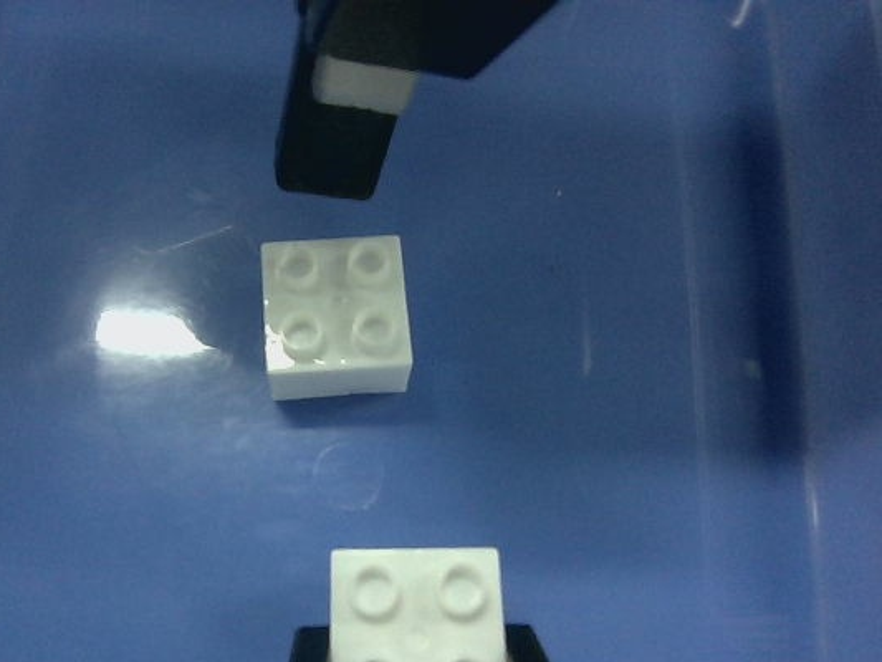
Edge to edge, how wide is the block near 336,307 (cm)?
3.1 cm

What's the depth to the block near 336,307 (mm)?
171 mm

